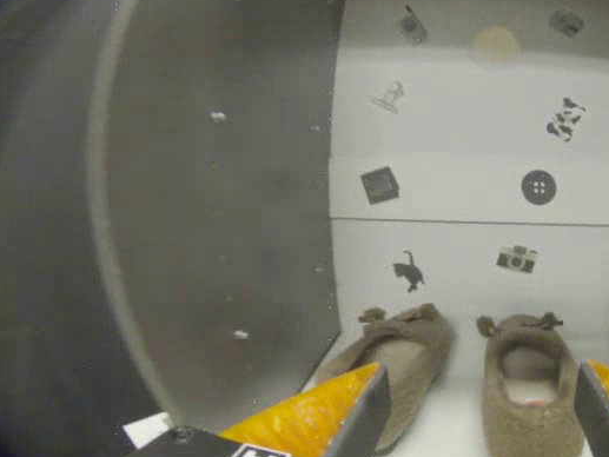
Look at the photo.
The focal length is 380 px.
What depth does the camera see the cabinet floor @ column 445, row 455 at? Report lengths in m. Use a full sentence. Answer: The depth of the cabinet floor @ column 445, row 455 is 0.216 metres.
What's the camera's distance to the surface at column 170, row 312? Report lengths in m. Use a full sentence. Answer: The distance from the camera to the surface at column 170, row 312 is 0.208 metres.
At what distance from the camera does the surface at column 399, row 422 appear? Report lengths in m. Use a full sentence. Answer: The camera sees the surface at column 399, row 422 at a depth of 0.241 metres.
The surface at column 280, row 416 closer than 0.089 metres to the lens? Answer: no
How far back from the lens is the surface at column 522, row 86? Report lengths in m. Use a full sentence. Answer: From where the picture was taken, the surface at column 522, row 86 is about 0.336 metres away.
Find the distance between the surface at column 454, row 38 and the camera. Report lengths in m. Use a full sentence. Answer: The camera is separated from the surface at column 454, row 38 by 0.359 metres.
